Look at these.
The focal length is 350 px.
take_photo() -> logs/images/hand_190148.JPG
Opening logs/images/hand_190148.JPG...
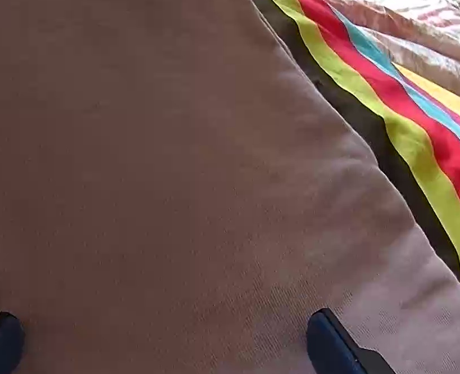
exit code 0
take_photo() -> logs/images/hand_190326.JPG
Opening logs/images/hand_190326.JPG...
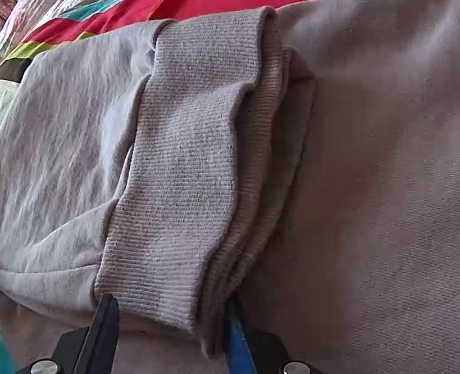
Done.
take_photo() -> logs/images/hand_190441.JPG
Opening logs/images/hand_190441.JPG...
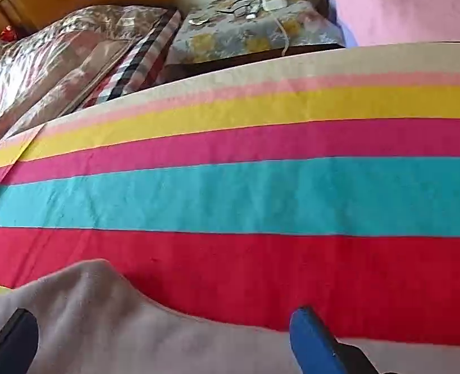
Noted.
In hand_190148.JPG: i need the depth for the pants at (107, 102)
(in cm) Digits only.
11.3
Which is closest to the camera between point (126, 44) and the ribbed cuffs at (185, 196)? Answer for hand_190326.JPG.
ribbed cuffs at (185, 196)
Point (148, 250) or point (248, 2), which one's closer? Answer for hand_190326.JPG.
point (148, 250)
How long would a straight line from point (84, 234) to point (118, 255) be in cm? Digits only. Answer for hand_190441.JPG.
4.9
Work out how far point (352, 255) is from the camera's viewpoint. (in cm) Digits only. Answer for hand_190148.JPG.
12.3
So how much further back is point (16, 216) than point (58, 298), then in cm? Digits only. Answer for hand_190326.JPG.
5.6
